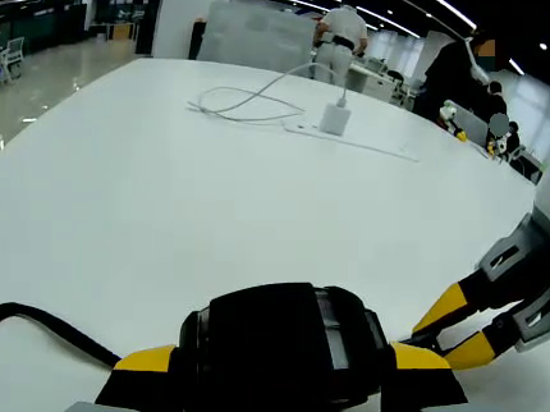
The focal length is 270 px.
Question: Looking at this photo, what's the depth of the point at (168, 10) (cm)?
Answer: 332.3

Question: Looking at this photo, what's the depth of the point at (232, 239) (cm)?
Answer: 21.7

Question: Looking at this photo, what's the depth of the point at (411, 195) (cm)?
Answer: 36.8

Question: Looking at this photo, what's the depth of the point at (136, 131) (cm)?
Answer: 33.3

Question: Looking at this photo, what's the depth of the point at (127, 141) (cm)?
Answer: 30.7

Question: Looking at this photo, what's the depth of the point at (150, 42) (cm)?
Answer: 378.6

